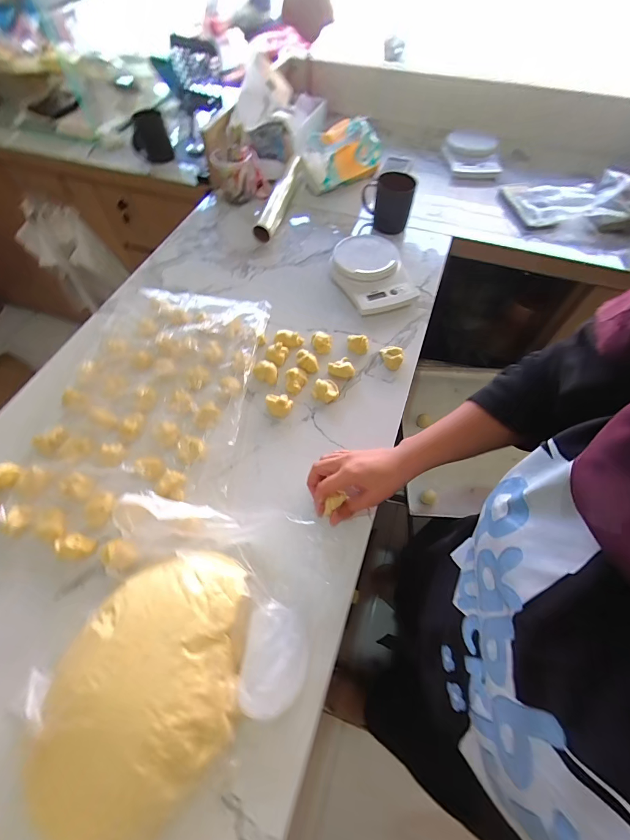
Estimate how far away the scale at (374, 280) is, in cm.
69.0
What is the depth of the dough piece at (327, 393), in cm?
56.0
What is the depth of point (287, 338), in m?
0.605
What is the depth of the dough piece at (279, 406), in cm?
54.4
